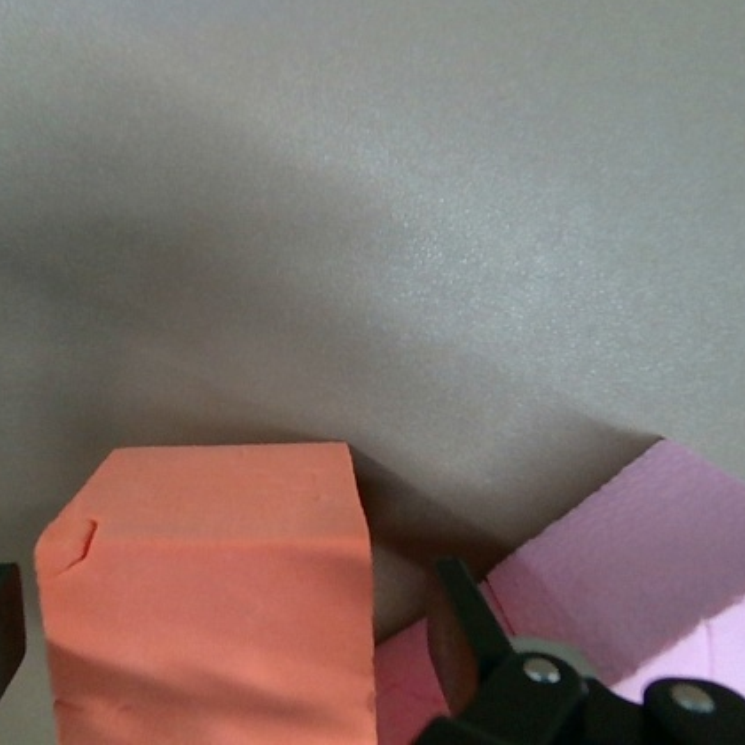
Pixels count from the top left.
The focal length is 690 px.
In camera coordinates, the orange block has a depth of 0.12m.
